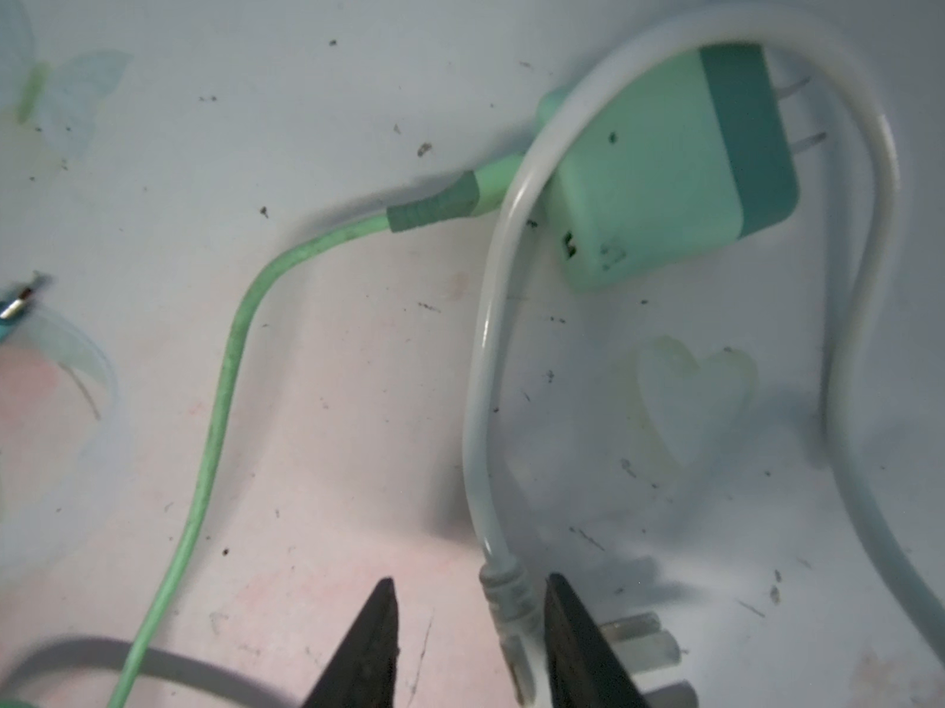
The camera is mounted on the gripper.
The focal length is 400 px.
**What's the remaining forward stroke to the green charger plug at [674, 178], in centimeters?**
about 3.0 centimeters

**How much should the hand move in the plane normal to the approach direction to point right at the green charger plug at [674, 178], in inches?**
1.8 inches to the right, 3.3 inches up

